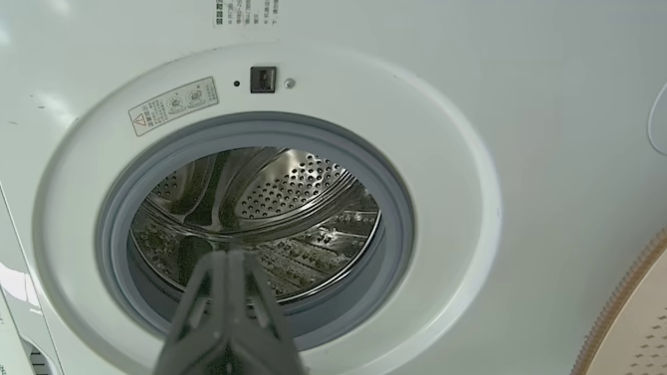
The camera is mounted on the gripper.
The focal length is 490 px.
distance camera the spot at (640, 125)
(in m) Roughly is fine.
0.51 m
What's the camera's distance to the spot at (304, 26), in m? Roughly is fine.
0.39 m
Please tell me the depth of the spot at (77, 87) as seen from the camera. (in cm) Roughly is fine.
38 cm
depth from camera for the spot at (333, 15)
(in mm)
395 mm
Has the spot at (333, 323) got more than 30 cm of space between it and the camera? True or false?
true
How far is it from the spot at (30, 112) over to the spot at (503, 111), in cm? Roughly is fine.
40 cm
